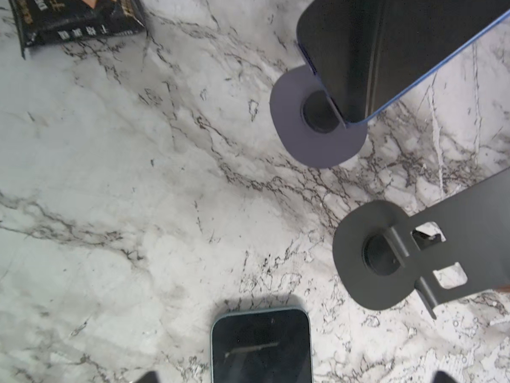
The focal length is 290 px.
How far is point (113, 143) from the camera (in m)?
0.195
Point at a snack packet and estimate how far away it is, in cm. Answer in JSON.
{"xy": [72, 1], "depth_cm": 17.7}
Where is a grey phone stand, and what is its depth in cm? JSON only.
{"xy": [507, 235], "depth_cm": 15.2}
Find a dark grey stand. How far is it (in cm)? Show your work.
Position in the image: (322, 143)
Opposite edges: (273, 85), (348, 159)
Span in pixels = √((348 - 273)² + (159 - 85)²) = 105 px
True span ≈ 8.1 cm
Distance from the camera = focal length · true span / span in pixels = 290 · 8.1 / 105 = 22.4 cm
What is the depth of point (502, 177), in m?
0.144
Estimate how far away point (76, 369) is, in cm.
17.9
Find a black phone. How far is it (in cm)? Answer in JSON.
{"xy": [259, 342], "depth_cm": 20.0}
